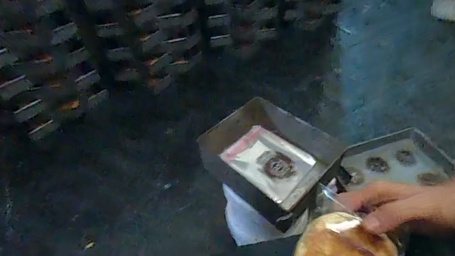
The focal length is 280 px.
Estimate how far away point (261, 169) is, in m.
0.685
